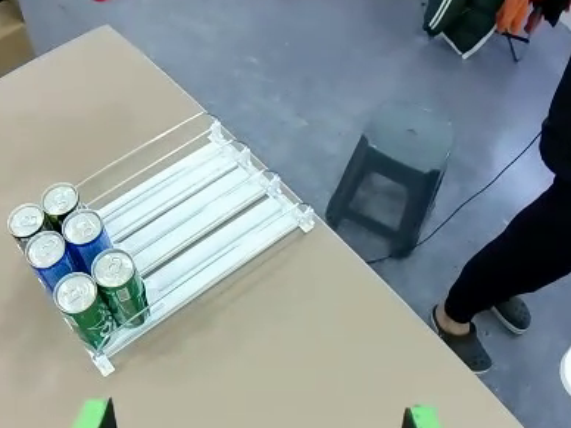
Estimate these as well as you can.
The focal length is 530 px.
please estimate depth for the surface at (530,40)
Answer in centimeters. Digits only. 265.9
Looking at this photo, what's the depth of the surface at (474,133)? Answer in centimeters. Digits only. 218.6
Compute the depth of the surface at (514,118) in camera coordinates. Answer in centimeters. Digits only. 227.4
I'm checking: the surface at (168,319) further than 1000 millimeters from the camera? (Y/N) N
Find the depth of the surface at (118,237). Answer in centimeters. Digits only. 76.3
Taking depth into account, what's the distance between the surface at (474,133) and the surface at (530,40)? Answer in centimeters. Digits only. 96.8
